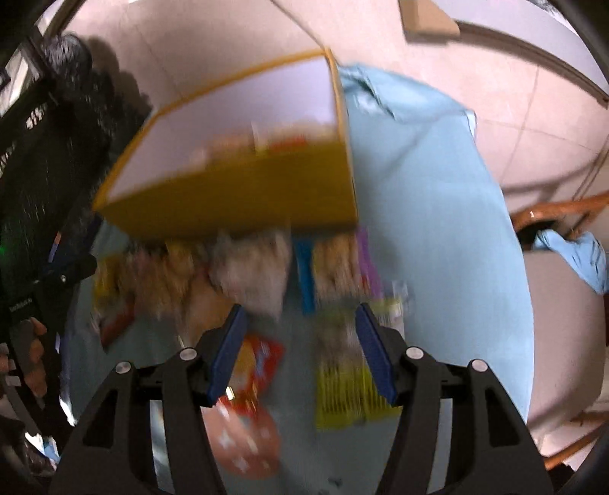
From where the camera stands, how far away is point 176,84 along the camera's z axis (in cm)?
36.2

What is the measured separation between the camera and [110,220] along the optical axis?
238mm

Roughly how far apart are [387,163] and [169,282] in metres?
0.287

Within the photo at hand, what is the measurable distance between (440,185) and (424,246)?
0.083 meters

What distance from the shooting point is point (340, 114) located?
0.144 meters

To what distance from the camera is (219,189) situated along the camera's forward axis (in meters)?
0.181

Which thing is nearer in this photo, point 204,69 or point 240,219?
point 240,219

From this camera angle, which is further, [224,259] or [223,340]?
[224,259]

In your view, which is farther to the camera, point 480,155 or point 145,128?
point 145,128

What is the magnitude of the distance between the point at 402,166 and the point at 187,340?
0.299 meters

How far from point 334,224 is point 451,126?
0.253m

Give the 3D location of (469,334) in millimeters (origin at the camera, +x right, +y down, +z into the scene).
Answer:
(144, 73, 154)

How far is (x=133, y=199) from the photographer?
0.195m

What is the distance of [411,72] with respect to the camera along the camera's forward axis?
311 mm

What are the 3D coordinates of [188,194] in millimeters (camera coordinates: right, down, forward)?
(-101, -49, 187)

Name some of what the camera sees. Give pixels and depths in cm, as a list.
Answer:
- light blue cloth [438,213]: 21.2 cm

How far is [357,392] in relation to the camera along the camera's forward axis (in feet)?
0.501

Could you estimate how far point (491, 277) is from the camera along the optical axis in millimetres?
167
